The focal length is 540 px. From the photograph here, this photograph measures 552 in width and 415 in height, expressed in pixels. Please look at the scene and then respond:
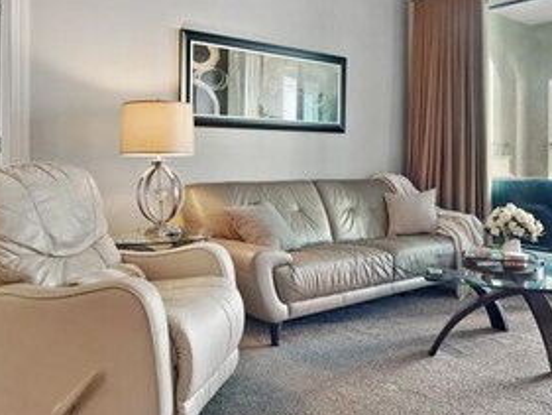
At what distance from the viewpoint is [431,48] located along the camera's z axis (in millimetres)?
4577

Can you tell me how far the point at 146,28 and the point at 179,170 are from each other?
932mm

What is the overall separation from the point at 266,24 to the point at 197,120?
939 millimetres

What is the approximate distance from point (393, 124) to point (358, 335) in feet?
7.76

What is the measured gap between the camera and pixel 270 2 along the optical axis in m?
3.93

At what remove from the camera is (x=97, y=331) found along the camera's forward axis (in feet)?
5.90

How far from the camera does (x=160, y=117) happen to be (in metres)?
2.88

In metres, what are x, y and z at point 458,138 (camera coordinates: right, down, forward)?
(1.52, -0.58, 4.39)

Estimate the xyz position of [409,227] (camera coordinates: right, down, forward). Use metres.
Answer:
(0.98, 0.13, 3.94)

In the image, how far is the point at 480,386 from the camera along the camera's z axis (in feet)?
7.90

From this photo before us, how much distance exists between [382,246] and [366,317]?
44cm

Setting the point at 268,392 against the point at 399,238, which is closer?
the point at 268,392

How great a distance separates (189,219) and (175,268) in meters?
0.89

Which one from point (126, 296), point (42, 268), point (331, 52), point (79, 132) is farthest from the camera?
point (331, 52)

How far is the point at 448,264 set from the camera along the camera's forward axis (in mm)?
3718

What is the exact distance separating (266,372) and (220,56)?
7.03 ft

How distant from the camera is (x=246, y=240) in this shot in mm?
3191

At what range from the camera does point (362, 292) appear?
10.7ft

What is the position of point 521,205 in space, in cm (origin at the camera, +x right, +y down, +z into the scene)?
(197, -3, 426)

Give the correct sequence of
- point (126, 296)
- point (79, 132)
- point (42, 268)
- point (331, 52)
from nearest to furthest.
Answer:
point (126, 296)
point (42, 268)
point (79, 132)
point (331, 52)

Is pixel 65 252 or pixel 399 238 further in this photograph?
pixel 399 238

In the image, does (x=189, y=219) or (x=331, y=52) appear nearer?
(x=189, y=219)

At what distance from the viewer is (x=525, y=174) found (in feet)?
13.8
